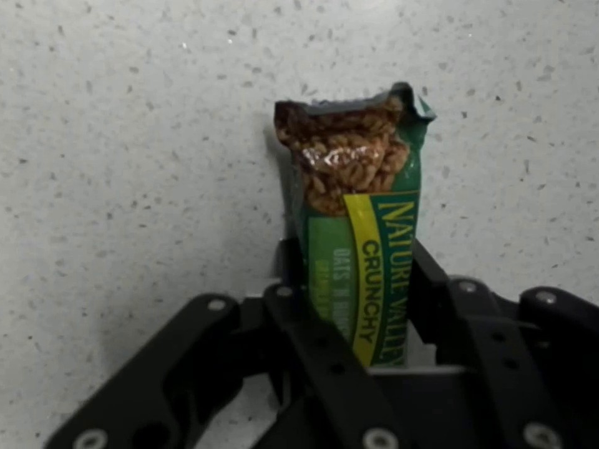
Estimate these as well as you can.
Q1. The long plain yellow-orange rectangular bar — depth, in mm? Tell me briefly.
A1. I can't spot any long plain yellow-orange rectangular bar.

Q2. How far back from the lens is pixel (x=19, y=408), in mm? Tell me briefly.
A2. I'd say 185mm.

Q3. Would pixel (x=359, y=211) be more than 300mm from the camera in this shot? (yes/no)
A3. No

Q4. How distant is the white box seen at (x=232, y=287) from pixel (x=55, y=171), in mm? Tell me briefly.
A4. I don't see a white box.

